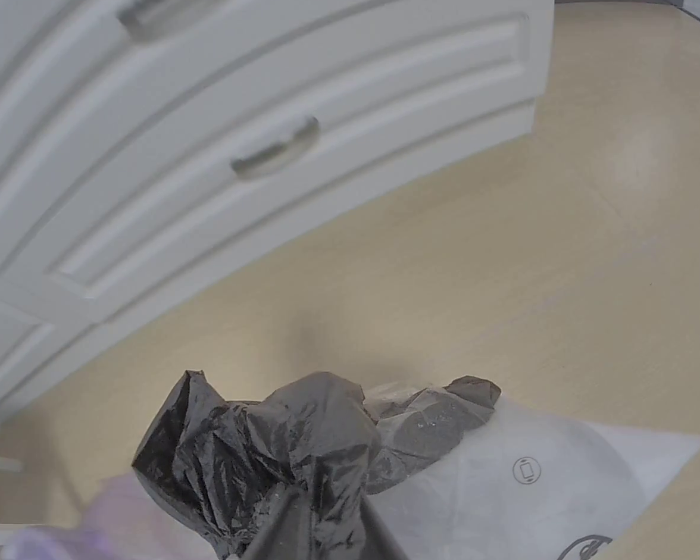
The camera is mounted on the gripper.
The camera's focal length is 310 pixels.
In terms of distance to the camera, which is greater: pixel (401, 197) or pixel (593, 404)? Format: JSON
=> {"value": "pixel (401, 197)"}
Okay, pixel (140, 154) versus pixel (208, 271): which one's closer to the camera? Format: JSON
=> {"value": "pixel (140, 154)"}
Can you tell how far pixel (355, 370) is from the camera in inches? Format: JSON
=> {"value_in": 14.1}
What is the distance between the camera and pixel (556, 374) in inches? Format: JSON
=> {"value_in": 11.8}
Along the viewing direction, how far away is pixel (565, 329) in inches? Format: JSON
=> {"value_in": 12.6}
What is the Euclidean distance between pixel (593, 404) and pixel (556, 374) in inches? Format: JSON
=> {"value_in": 2.1}
